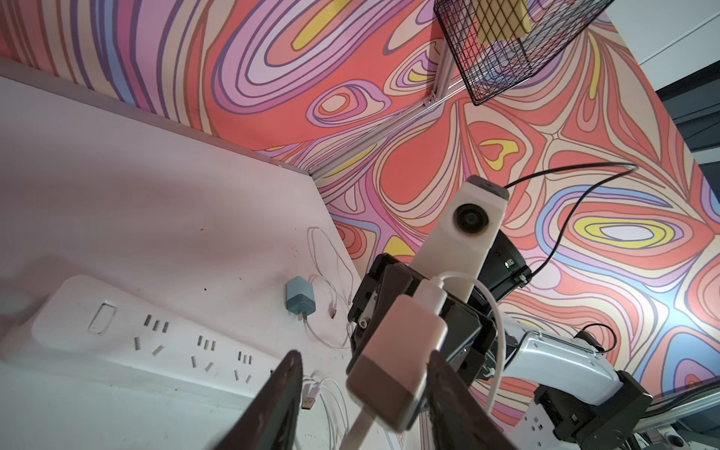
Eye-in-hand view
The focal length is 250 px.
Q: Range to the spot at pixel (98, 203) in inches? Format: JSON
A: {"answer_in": 7.8}
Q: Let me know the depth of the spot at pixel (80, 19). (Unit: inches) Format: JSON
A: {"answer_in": 8.3}
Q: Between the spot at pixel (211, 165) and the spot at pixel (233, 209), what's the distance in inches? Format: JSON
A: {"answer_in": 2.6}
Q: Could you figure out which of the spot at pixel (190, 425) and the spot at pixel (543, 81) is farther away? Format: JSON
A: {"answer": "spot at pixel (543, 81)"}
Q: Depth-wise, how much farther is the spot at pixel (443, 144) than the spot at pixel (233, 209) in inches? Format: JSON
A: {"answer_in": 16.6}
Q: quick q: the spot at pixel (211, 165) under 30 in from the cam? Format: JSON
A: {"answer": true}
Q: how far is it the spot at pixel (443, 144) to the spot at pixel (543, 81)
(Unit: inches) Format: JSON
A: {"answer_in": 12.4}
